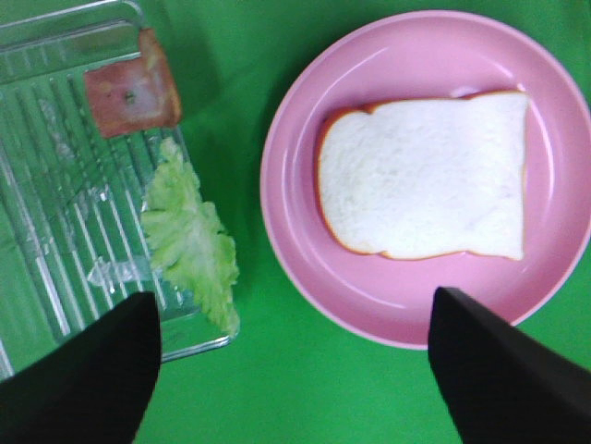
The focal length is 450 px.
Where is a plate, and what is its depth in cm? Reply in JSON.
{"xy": [287, 185], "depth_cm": 28.9}
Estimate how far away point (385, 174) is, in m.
0.277
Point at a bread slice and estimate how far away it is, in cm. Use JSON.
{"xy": [425, 177], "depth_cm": 27.7}
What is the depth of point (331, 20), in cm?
28.7
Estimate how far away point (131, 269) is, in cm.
29.9
